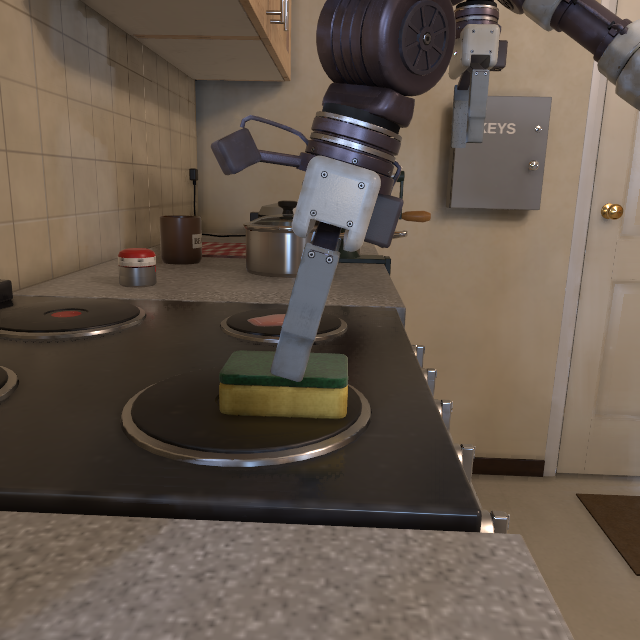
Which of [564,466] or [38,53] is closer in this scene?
[38,53]

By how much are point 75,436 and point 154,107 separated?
4.428ft

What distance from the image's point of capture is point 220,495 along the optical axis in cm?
33.0

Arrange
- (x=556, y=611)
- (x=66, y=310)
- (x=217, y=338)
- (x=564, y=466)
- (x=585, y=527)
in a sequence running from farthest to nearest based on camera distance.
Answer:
(x=564, y=466), (x=585, y=527), (x=66, y=310), (x=217, y=338), (x=556, y=611)

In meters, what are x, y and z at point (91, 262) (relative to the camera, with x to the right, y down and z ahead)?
(-0.474, -0.119, 1.189)

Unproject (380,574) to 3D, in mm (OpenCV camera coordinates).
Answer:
(28, 119, 269)

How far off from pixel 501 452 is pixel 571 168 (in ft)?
3.535

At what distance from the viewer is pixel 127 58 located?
134.7 cm

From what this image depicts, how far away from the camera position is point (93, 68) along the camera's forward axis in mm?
1169

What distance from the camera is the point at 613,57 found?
88.4cm

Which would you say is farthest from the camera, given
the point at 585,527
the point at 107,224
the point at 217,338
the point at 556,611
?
the point at 585,527

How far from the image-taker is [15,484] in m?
0.336

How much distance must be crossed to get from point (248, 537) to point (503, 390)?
201.4 cm

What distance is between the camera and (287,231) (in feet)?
3.553

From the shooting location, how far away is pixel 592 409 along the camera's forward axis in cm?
218.4

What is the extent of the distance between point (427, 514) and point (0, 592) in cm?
21.3

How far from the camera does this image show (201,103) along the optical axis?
197.3 cm

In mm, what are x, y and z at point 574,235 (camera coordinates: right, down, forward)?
(899, -298, 2023)

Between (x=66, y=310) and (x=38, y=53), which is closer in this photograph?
(x=66, y=310)

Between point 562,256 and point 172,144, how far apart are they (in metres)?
1.379

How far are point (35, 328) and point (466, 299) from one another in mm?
1677

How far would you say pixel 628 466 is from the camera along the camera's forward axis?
2.232 m

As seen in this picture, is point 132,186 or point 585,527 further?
point 585,527
